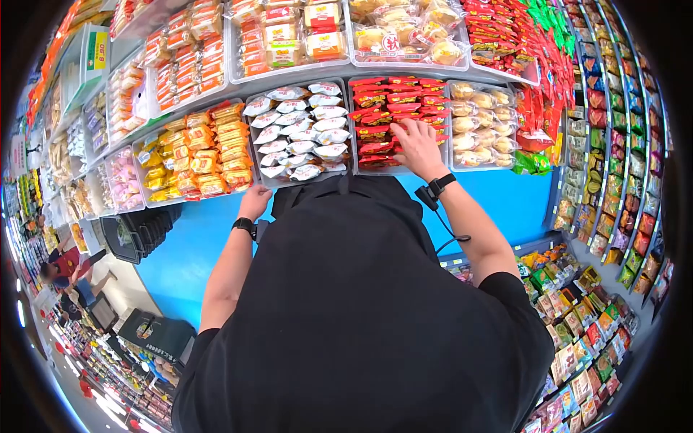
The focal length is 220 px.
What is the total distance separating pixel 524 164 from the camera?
587mm

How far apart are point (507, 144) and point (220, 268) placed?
0.915 meters

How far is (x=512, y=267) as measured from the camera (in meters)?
0.309

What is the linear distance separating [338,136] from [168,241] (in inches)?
87.82

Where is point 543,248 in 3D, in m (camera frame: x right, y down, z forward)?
(2.288, 0.461, 1.685)

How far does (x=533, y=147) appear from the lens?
1.820 ft

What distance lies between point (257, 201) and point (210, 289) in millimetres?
285

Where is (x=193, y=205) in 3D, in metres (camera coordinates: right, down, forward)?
(-1.278, -0.020, 1.611)

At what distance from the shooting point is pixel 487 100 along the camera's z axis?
1.737 feet

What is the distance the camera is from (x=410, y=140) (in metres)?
0.500

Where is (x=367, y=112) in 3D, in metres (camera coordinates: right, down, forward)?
(0.072, -0.256, 0.557)

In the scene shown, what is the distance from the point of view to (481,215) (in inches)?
15.28

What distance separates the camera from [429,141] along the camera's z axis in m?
0.497

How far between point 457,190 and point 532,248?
2.307 metres

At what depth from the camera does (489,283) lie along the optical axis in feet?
0.969

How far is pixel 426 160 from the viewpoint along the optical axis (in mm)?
489
